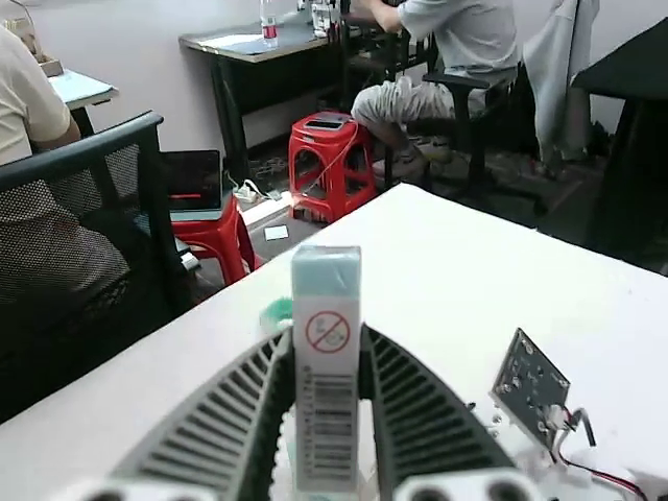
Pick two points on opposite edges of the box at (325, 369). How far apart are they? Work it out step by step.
Real size ≈ 1.5 cm
Endpoints: (295, 369), (358, 369)
Size in pixels = 358 − 295 = 63 px
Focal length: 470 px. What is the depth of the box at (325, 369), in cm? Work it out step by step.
Depth = focal length × real size / size in pixels = 470 × 1.5 / 63 = 11.2 cm
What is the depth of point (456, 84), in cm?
186.9
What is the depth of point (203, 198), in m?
1.553
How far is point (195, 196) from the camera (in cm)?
155.8
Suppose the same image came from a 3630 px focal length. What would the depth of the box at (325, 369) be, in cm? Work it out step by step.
Depth = focal length × real size / size in pixels = 3630 × 1.5 / 63 = 86.4 cm
